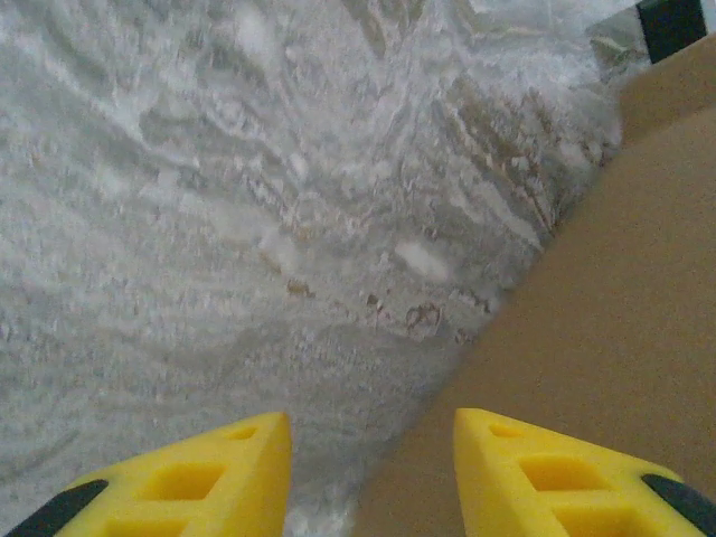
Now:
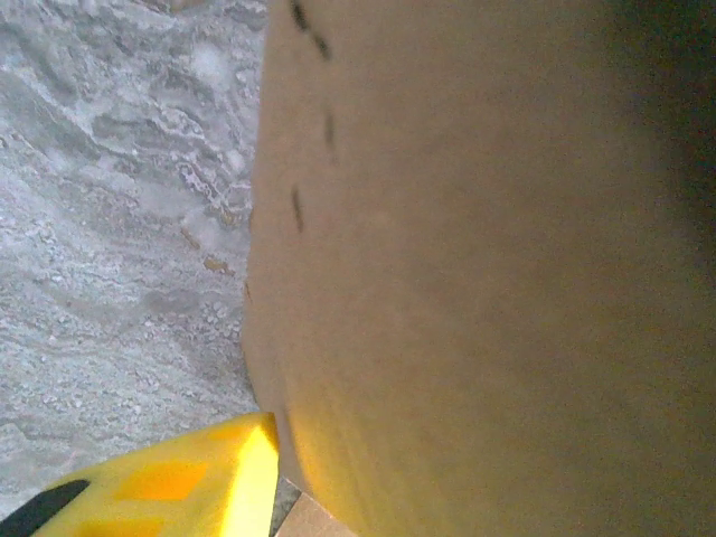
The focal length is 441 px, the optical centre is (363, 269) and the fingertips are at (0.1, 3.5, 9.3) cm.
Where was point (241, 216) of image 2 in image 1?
[313, 231]
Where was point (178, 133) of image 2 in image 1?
[238, 133]
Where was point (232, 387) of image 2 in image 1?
[326, 405]
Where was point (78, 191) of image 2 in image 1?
[145, 221]
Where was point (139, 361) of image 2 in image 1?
[246, 402]
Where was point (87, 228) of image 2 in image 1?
[165, 266]
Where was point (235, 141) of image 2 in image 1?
[296, 141]
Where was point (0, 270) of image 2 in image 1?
[82, 333]
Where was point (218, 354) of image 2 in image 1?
[312, 377]
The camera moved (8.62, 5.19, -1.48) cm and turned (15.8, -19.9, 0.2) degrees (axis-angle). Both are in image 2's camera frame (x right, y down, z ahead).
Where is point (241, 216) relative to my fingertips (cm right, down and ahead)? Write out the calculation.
In image 1: (313, 231)
Lens distortion: small
Without the rotation = (313, 231) rotated by (-15.8, 19.9, -0.2) degrees = (470, 355)
Disparity in x = 470 - 241 = 229 px
Pixels from centre = 470 - 363 = 107 px
Depth = (focal length * move right - pixels from centre * move ahead) / disparity = (441 * 8.62 - 107 * (-1.48)) / 229 = (3801.42 - (-158.36)) / 229 = 3959.78 / 229 = 17.3 cm
Right of the camera = (x - centre x) * depth / focal length = (241 - 363) * 17.3 / 441 = -4.8 cm
Down from the camera = (y - centre y) * depth / focal length = (216 - 269) * 17.3 / 441 = -2.1 cm
From the fingertips = (right, down, depth) - fingertips = (-4.8, -2.1, 17.3) - (0.1, 3.5, 9.3) = (-4.9, -5.6, 8.0) cm
Would closing now pinch that exact spot? no
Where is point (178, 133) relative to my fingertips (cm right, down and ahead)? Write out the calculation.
In image 1: (238, 133)
Lens distortion: small
Without the rotation = (238, 133) rotated by (-15.8, 19.9, -0.2) degrees = (397, 262)
Disparity in x = 397 - 178 = 219 px
Pixels from centre = 397 - 363 = 34 px
Depth = (focal length * move right - pixels from centre * move ahead) / disparity = (441 * 8.62 - 34 * (-1.48)) / 219 = (3801.42 - (-50.32)) / 219 = 3851.74 / 219 = 17.6 cm
Right of the camera = (x - centre x) * depth / focal length = (178 - 363) * 17.6 / 441 = -7.4 cm
Down from the camera = (y - centre y) * depth / focal length = (133 - 269) * 17.6 / 441 = -5.4 cm
From the fingertips = (right, down, depth) - fingertips = (-7.4, -5.4, 17.6) - (0.1, 3.5, 9.3) = (-7.5, -8.9, 8.3) cm
Would closing now pinch that exact spot? no
